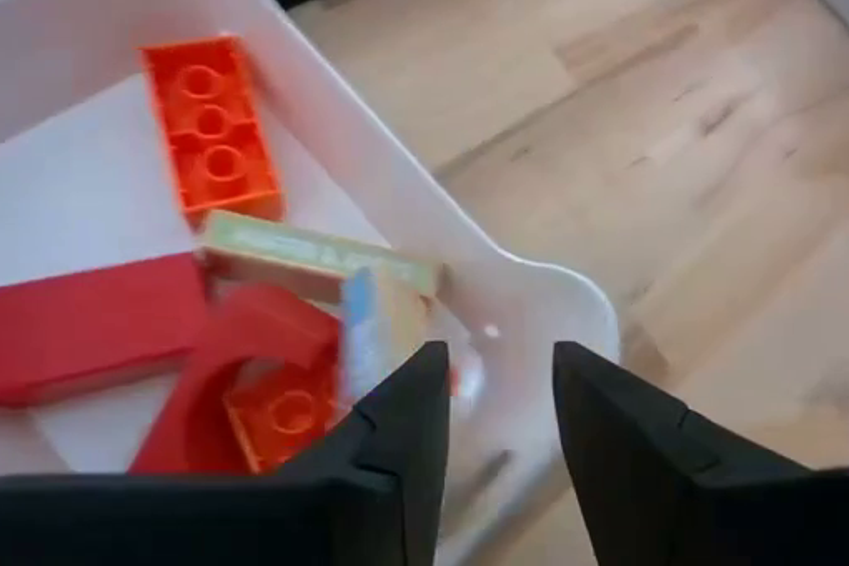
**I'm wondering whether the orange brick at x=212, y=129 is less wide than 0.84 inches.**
no

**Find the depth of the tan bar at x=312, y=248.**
6.8 inches

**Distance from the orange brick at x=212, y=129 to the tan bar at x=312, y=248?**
2.4 inches

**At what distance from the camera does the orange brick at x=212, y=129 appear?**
7.4 inches

